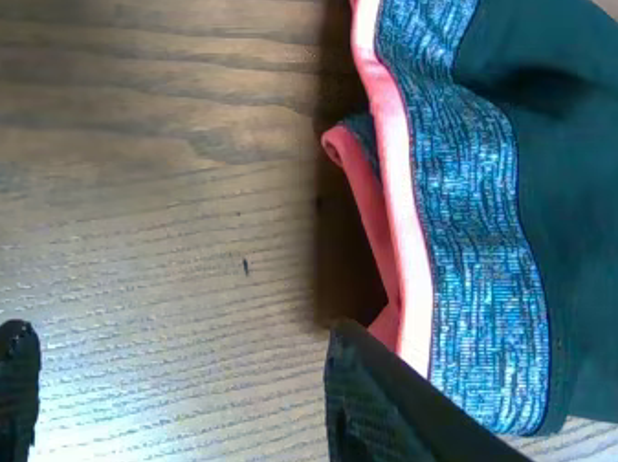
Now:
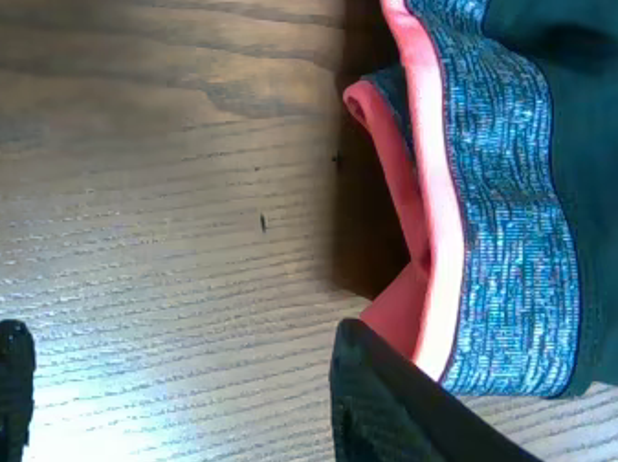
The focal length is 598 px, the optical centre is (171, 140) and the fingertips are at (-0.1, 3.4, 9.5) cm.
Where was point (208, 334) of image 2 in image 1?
[193, 378]
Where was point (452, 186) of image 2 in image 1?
[419, 229]
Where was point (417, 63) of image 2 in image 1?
[385, 111]
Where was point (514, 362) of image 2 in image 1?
[487, 400]
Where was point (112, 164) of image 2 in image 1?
[98, 212]
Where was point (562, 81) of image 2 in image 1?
[527, 124]
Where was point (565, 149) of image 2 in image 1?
[532, 190]
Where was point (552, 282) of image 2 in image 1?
[521, 322]
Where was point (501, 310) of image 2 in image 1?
[472, 350]
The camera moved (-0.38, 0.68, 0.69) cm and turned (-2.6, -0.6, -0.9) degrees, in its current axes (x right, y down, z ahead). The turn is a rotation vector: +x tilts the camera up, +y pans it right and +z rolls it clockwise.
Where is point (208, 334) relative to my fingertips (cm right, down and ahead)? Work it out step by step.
In image 1: (193, 378)
Lens distortion: small
Without the rotation = (193, 378) rotated by (2.6, 0.6, 0.9) degrees = (195, 348)
Shift in y = 348 − 334 = 14 px
Pixels from centre = 348 − 140 = 208 px
Depth = (focal length × move down − pixels from centre × move ahead) ÷ shift = (598 × 0.68 − 208 × 0.69) ÷ 14 = (406.64 − 143.52) ÷ 14 = 263.12 ÷ 14 = 18.8 cm
Right of the camera = (x − centre x) × depth ÷ focal length = (208 − 171) × 18.8 ÷ 598 = 1.2 cm
Down from the camera = (y − centre y) × depth ÷ focal length = (334 − 140) × 18.8 ÷ 598 = 6.1 cm
Offset = (right, down, depth) − fingertips = (1.2, 6.1, 18.8) − (-0.1, 3.4, 9.5) = (1.3, 2.7, 9.3) cm
Would the fingertips close on that exact spot? no
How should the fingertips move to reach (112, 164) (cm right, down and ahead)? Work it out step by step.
In image 1: (98, 212)
Lens distortion: small
Without the rotation = (98, 212) rotated by (2.6, 0.6, 0.9) degrees = (104, 183)
Shift in y = 183 − 164 = 19 px
Pixels from centre = 183 − 140 = 43 px
Depth = (focal length × move down − pixels from centre × move ahead) ÷ shift = (598 × 0.68 − 43 × 0.69) ÷ 19 = (406.64 − 29.67) ÷ 19 = 376.97 ÷ 19 = 19.8 cm
Right of the camera = (x − centre x) × depth ÷ focal length = (112 − 171) × 19.8 ÷ 598 = -2.0 cm
Down from the camera = (y − centre y) × depth ÷ focal length = (164 − 140) × 19.8 ÷ 598 = 0.8 cm
Offset = (right, down, depth) − fingertips = (-2.0, 0.8, 19.8) − (-0.1, 3.4, 9.5) = (-1.9, -2.6, 10.3) cm
Would the fingertips close on that exact spot? no
